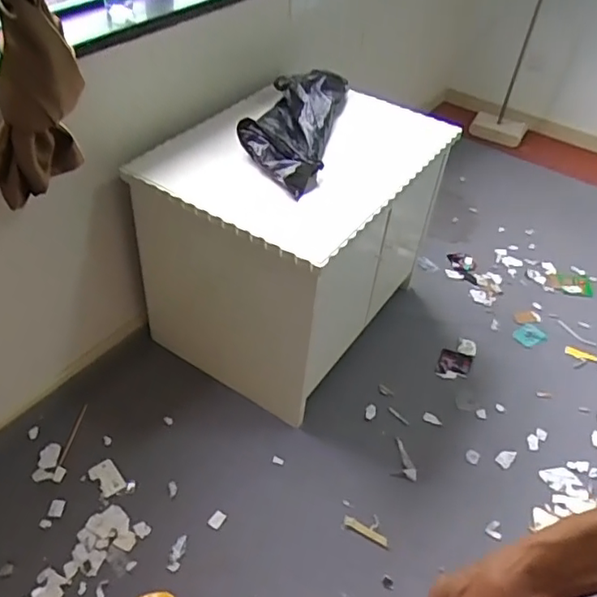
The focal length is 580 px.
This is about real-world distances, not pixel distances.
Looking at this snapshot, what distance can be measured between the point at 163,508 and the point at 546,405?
115.3 centimetres

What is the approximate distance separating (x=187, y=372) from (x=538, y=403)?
1072mm

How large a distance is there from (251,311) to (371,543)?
647 mm

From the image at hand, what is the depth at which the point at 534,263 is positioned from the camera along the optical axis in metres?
2.306

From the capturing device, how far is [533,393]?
1798 millimetres

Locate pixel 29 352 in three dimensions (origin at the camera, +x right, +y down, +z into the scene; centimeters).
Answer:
(-73.1, 14.7, 158.0)

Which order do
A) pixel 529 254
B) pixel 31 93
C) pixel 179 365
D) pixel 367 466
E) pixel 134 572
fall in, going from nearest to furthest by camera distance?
pixel 31 93
pixel 134 572
pixel 367 466
pixel 179 365
pixel 529 254

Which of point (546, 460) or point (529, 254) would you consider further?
point (529, 254)

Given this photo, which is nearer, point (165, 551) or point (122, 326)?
point (165, 551)

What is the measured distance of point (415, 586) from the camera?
53.56 inches

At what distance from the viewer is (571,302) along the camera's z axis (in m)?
2.129

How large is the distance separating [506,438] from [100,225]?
1285mm

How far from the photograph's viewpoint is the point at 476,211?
256.1 cm

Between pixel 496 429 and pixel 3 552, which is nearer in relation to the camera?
pixel 3 552

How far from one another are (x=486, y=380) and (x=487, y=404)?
0.315ft

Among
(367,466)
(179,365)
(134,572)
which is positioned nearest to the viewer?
(134,572)

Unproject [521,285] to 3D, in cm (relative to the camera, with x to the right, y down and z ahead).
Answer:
(83.7, -4.7, 217.8)

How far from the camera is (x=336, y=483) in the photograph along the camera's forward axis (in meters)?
1.523

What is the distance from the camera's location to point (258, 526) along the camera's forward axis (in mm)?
1440

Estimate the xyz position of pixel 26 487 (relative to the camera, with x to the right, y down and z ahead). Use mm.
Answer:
(-685, 475, 1465)

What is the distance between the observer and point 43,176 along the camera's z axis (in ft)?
3.796

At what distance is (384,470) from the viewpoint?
1562 mm

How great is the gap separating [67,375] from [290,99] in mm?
1045
